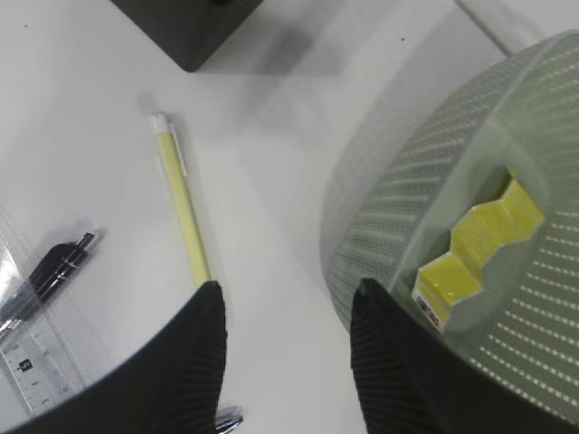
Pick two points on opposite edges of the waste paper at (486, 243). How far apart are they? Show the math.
Actual size ≈ 11.0 cm
Opposite edges: (428, 317), (528, 192)
Apparent size = √((528 - 428)² + (317 - 192)²) = 160 px
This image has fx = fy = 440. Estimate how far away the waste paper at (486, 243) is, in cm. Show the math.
Depth = focal length × actual size / apparent size = 440 × 11.0 / 160 = 30.2 cm
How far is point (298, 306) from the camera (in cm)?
27.5
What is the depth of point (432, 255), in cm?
30.2
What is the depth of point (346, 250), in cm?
25.3
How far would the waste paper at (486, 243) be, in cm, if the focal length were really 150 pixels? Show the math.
Depth = focal length × actual size / apparent size = 150 × 11.0 / 160 = 10.3 cm
